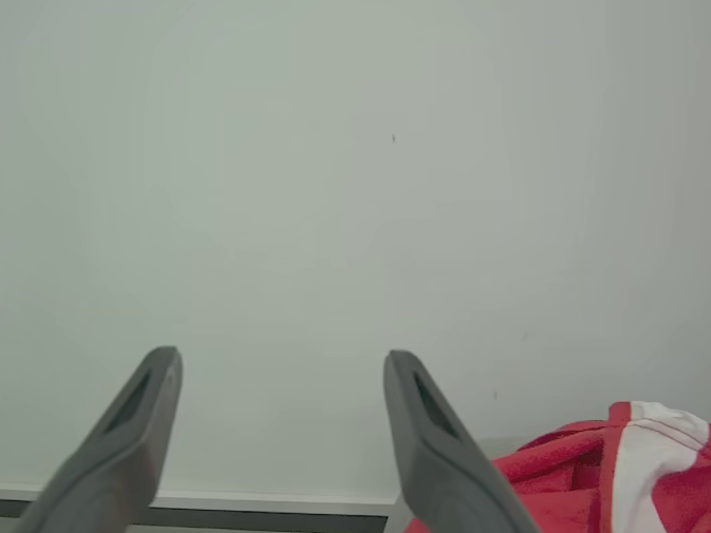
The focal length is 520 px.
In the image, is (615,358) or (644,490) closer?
(644,490)

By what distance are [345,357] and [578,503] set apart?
438 mm

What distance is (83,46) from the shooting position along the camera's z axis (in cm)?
58.6

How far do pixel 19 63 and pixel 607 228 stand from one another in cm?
72.0

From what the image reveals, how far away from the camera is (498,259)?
664 mm

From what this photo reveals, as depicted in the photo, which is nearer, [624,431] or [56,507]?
[56,507]

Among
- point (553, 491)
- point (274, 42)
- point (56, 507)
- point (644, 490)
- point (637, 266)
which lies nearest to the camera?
point (56, 507)

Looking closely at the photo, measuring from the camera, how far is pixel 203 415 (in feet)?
2.36

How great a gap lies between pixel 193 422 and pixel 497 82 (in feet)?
1.93

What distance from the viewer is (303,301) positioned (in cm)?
67.4

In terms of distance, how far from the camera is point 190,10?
22.87 inches

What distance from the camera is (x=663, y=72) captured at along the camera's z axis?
60.8 centimetres

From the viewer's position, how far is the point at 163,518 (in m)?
0.76

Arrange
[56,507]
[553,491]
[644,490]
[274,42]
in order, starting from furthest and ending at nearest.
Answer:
[274,42] > [553,491] > [644,490] > [56,507]

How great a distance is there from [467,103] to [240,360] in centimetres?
42.4

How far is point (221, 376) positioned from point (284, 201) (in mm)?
262

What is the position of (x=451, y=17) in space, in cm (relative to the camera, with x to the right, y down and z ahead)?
(9.8, -26.1, 59.1)

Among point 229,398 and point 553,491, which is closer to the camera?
point 553,491

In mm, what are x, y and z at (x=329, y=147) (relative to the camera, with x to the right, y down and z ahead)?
(-33, -139, 624)

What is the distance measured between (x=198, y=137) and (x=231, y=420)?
39.2 cm

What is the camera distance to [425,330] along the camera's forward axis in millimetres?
688

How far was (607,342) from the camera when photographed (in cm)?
69.7

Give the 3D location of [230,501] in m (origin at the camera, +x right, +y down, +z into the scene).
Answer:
(-0.192, 0.364, 0.748)
